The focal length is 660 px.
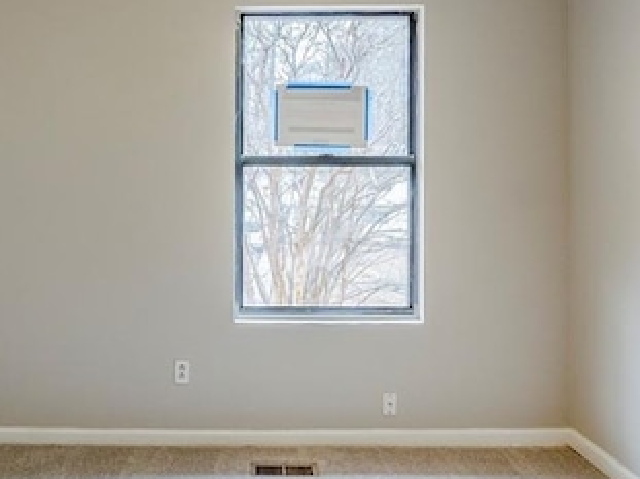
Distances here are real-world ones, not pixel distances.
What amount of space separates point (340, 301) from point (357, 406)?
0.52 metres

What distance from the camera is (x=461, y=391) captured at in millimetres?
3452

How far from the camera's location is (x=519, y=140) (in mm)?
3396

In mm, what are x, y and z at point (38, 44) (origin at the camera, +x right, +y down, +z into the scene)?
(-1395, -968, 3057)

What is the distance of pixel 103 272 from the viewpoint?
10.5 feet

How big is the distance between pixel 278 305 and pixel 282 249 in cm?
28

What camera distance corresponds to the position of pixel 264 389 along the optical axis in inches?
131

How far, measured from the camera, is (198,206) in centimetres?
322

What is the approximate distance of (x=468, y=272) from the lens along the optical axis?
135 inches

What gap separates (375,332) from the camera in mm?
3380

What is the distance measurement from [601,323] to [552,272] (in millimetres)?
342

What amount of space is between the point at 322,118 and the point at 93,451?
198 cm

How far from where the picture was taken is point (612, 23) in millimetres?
3040

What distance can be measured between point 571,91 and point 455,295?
1146 millimetres

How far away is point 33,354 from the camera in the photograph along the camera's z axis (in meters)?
3.19

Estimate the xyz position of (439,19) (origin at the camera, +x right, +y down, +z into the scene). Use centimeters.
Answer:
(58, -109, 330)

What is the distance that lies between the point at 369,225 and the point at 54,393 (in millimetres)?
1797

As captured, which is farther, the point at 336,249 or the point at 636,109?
the point at 336,249

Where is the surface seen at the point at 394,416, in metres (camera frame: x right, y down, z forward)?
(0.35, 0.86, 3.42)

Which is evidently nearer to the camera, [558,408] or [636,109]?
[636,109]
